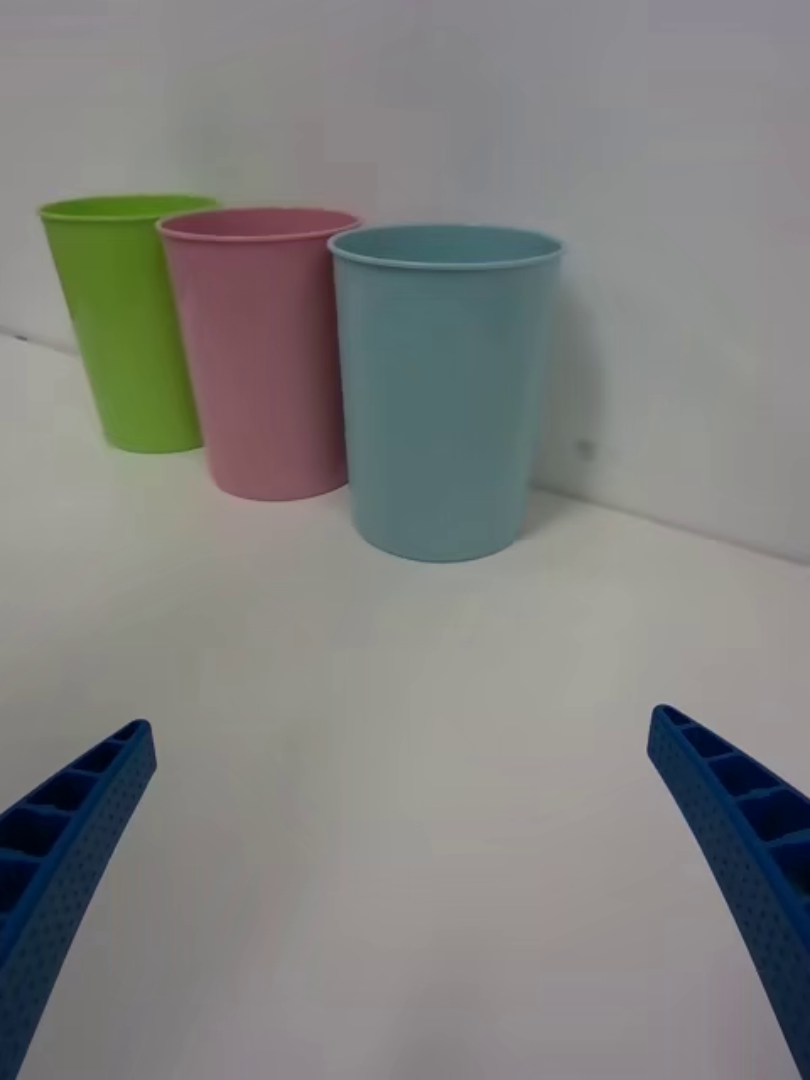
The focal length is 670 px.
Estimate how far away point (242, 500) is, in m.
0.606
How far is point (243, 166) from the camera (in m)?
0.633
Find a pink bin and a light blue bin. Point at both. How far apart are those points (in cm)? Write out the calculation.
Pink bin: pixel (257, 309), depth ≈ 50.9 cm
Light blue bin: pixel (442, 365), depth ≈ 43.4 cm
Difference across the image ≈ 15.1 cm
Depth difference = 50.9 − 43.4 = 7.5 cm
Straight-line distance = √(difference across the image² + depth difference²) = √(15.1² + 7.5²) = 16.9 cm
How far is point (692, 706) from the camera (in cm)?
40.0
